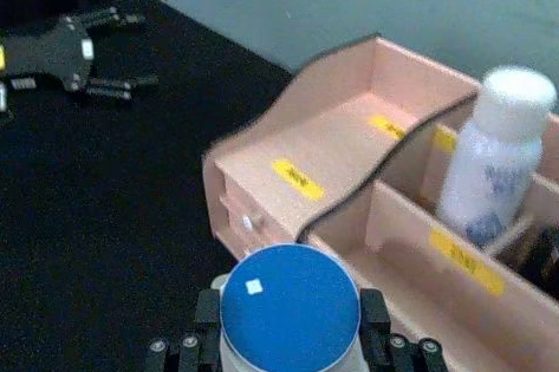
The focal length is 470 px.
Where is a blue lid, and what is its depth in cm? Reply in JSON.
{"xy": [288, 310], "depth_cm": 15.0}
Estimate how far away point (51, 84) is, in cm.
39.4
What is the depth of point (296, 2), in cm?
59.0
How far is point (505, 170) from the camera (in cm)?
24.6
